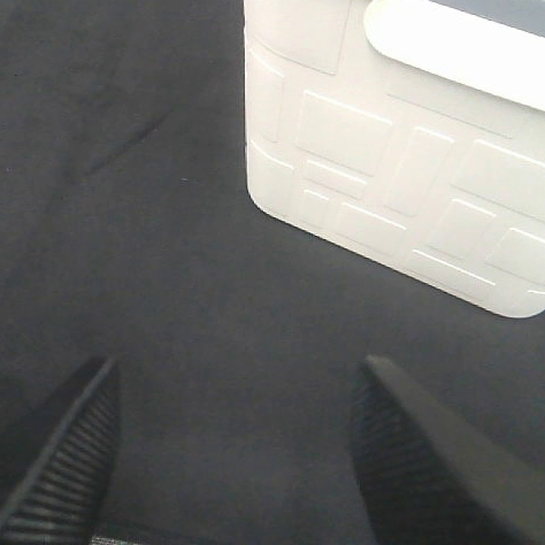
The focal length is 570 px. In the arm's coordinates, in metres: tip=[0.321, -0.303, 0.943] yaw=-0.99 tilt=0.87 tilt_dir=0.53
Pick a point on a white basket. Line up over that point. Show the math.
White basket: pixel (420, 189)
Going straight down, the gripper lands at: (200, 502)
Gap right in the image ≈ 0.106 m
Gap up in the image ≈ 0.139 m
Image right, in the arm's axes = (cos(yaw), sin(yaw)) = (cos(-0.99), sin(-0.99)) = (0.549, -0.836)
Image up, in the arm's axes = (-sin(yaw), cos(yaw)) = (0.836, 0.549)
Move = gap right × image right + gap up × image up = 0.106 × (0.549, -0.836) + 0.139 × (0.836, 0.549) = (0.174, -0.012) m
New position = tip + move = (0.321, -0.303) + (0.174, -0.012) = (0.495, -0.315) m
Length of the move = √(0.174² + (-0.012)²) = 0.174 m
Lined up to begin with (within 0.02 m)? 0.174 ≥ 0.02, so no
